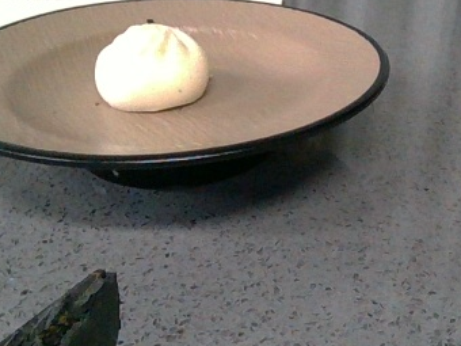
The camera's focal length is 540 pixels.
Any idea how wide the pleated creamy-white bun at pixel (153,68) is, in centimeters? That'd be about 5.7 centimeters.
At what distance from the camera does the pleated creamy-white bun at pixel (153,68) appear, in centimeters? It's roughly 26.5 centimeters from the lens.
